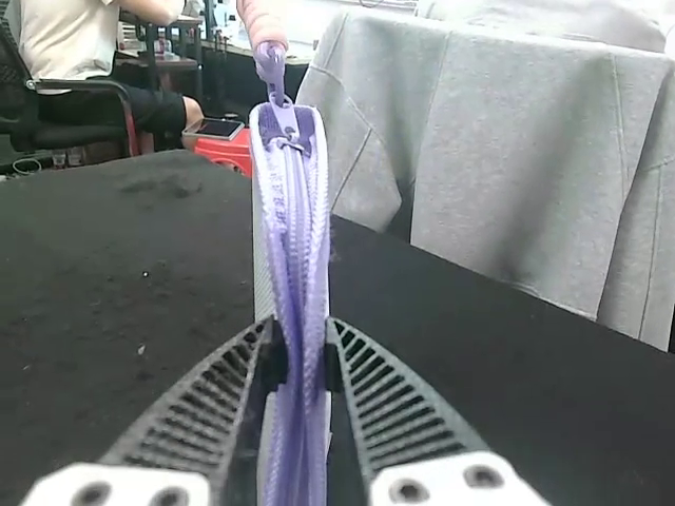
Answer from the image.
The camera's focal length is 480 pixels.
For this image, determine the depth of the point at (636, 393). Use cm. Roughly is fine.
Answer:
around 36 cm
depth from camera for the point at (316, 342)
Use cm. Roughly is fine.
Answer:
around 13 cm
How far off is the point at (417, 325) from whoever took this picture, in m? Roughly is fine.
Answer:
around 0.40 m
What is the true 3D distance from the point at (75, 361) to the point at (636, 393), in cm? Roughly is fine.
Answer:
around 41 cm
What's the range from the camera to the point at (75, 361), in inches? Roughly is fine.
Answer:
around 13 in
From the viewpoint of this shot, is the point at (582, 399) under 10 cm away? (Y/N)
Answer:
N
